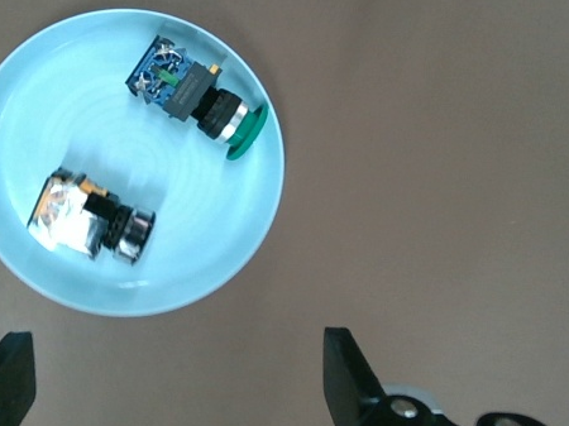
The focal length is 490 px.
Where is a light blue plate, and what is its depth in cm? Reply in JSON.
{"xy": [55, 108], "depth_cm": 29.0}
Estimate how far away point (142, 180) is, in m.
0.31
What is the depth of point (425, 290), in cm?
34.5
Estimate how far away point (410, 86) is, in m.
0.32
